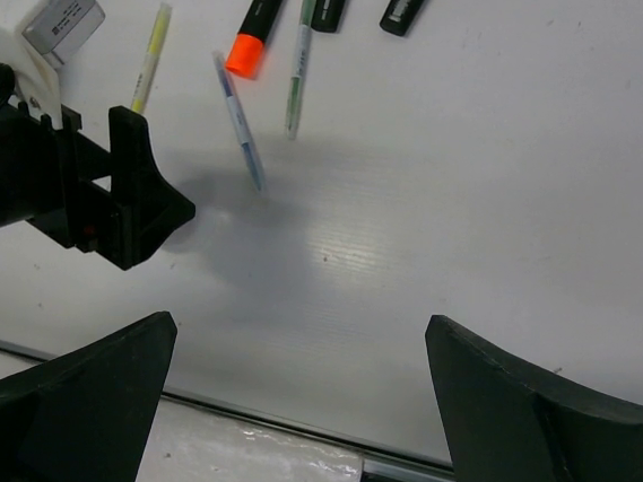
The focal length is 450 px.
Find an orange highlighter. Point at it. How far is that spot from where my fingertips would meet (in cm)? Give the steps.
Where the fingertips would meet: at (297, 324), depth ≈ 14.9 cm
Orange highlighter: at (249, 47), depth ≈ 39.2 cm
Forward = object depth - fingertip depth = 39.2 - 14.9 = 24.3 cm
Right of the fingertips ≈ -5.3 cm
Down from the fingertips ≈ -21.5 cm
Straight-line distance = √(forward² + right² + down²) = √(24.3² + (-5.3)² + (-21.5)²) = 32.9 cm
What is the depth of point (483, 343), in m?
0.11
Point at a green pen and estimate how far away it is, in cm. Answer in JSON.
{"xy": [301, 36], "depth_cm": 38.9}
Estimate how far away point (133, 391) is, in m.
0.12
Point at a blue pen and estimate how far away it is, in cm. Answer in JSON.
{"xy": [245, 140], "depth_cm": 39.4}
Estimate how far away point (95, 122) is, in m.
0.45
